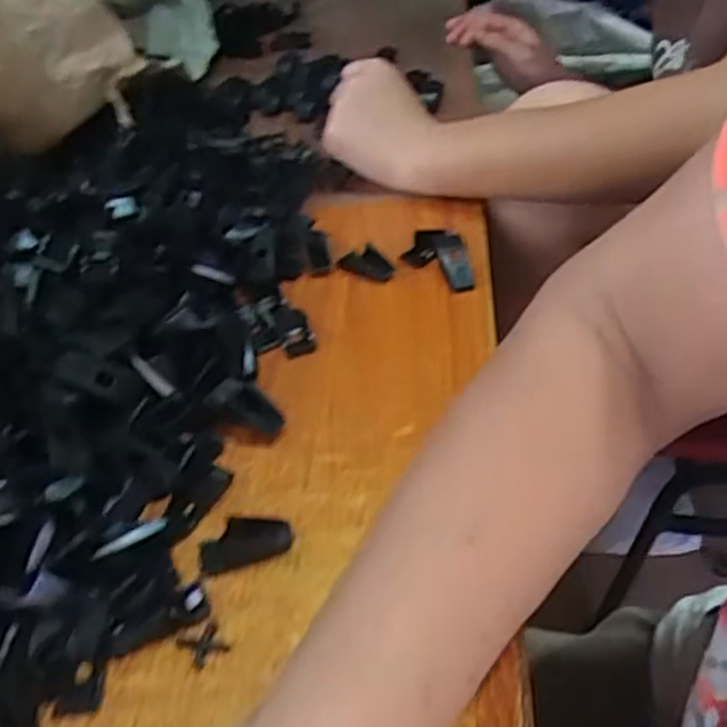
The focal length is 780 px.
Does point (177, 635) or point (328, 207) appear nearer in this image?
point (177, 635)

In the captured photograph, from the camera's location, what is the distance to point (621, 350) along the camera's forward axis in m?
0.277

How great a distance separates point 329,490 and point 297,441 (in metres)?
0.038

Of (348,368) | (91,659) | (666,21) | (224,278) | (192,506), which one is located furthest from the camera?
(666,21)

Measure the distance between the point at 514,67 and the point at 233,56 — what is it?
1.104ft

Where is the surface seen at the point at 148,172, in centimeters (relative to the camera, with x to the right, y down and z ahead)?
(-16.4, -14.7, 60.1)

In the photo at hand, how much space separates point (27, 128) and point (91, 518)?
446mm

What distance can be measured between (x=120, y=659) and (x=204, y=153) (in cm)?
40.4

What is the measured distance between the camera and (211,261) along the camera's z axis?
504 millimetres

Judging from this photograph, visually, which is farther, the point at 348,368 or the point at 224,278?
the point at 224,278

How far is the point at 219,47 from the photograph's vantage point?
948 millimetres

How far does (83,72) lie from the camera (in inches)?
24.50

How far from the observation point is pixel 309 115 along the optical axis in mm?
753

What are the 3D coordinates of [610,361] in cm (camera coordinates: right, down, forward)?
(8.9, -0.1, 27.8)

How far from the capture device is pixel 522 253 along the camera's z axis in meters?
0.588

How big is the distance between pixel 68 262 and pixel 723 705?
1.280 feet

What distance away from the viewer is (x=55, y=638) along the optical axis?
1.051ft

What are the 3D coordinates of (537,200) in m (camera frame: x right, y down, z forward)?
(0.121, -0.114, 0.535)

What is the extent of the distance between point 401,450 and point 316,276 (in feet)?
0.553

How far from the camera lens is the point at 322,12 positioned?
105.9 centimetres

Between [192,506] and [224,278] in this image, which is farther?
[224,278]

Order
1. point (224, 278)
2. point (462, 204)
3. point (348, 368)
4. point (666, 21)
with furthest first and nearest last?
point (666, 21)
point (462, 204)
point (224, 278)
point (348, 368)

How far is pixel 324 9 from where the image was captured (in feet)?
3.513
